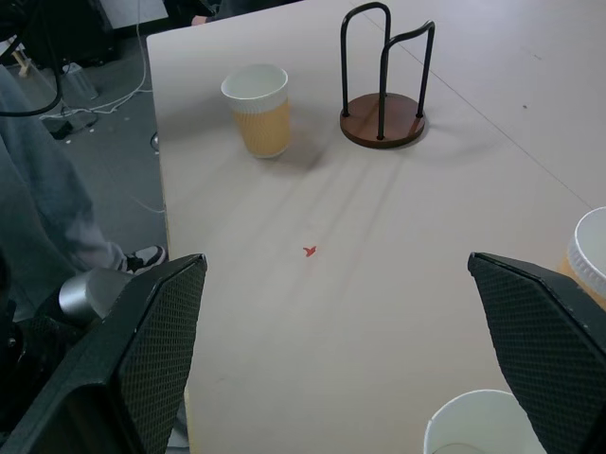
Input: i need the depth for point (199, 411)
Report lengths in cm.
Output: 26.7 centimetres
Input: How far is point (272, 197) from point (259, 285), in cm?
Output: 10.9 centimetres
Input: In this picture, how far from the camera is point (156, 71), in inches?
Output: 23.9 inches
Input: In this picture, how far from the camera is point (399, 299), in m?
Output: 0.307 metres
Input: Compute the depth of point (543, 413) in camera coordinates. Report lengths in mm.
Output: 73 millimetres
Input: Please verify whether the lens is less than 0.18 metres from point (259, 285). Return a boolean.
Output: False
